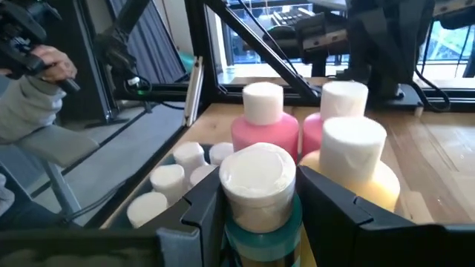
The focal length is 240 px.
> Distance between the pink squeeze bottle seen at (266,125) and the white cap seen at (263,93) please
0.023 m
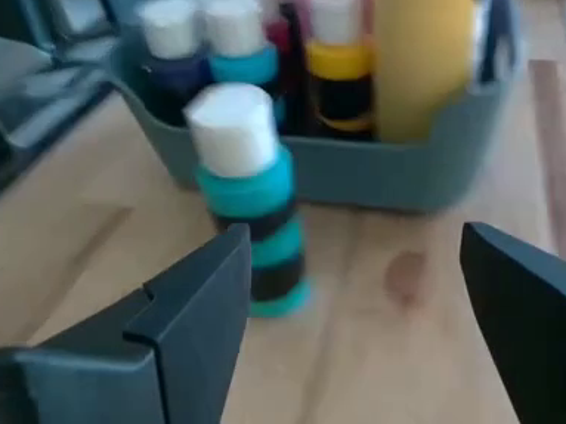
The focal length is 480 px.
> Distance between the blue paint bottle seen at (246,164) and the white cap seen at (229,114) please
0.017 m
